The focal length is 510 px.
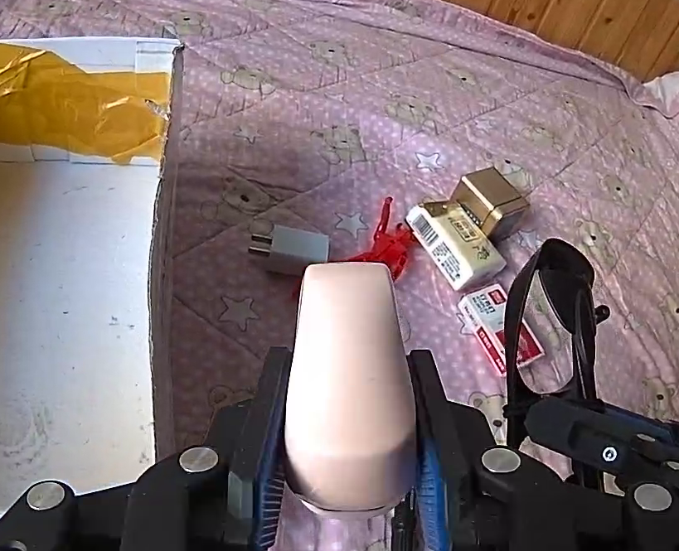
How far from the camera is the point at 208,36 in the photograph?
1.721 ft

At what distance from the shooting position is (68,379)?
0.282 metres

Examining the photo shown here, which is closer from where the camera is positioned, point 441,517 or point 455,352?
point 441,517

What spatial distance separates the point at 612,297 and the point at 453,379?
20.9 centimetres

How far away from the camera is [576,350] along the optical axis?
0.192 m

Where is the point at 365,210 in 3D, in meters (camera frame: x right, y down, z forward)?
(0.022, -0.056, 0.432)

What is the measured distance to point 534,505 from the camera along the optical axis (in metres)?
0.069

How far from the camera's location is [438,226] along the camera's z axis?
39.4cm

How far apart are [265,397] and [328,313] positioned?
0.069 feet

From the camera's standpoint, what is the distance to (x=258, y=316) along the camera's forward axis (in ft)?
1.131

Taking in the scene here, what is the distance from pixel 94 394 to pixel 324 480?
0.250 meters

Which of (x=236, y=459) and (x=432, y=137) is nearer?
(x=236, y=459)

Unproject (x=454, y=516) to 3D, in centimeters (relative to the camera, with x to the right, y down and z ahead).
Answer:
(1.8, 3.8, 7.2)

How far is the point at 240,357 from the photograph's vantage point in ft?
1.067

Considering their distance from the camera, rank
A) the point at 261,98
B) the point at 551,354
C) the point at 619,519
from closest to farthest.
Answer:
1. the point at 619,519
2. the point at 551,354
3. the point at 261,98

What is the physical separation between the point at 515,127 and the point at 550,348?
0.310 metres

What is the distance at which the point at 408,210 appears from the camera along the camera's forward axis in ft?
1.443

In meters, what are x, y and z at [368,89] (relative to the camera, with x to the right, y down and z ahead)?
(0.033, -0.210, 0.547)

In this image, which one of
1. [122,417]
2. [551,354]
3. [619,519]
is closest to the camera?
[619,519]

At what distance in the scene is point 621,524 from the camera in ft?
0.216

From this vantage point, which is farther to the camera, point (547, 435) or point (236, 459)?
point (547, 435)

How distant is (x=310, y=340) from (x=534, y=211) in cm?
44.6

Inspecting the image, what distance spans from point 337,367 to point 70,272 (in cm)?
29.8
